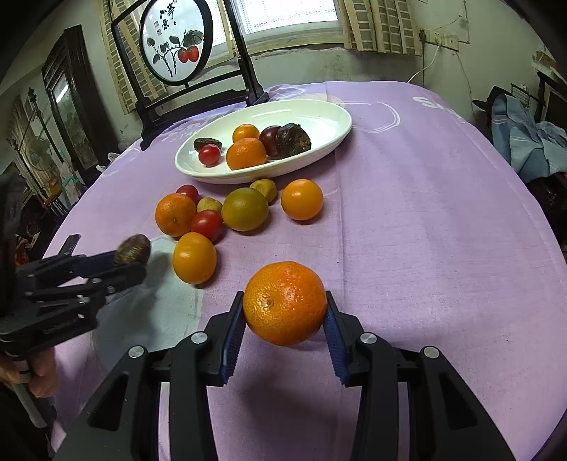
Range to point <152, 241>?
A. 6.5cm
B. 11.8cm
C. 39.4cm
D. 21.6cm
D
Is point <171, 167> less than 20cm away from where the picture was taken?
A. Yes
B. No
B
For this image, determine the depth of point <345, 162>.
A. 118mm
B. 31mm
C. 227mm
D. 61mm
C
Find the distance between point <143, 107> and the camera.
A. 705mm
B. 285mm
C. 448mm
C
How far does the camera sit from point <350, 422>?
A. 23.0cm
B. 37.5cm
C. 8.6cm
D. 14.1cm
C
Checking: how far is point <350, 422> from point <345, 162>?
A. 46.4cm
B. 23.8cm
B
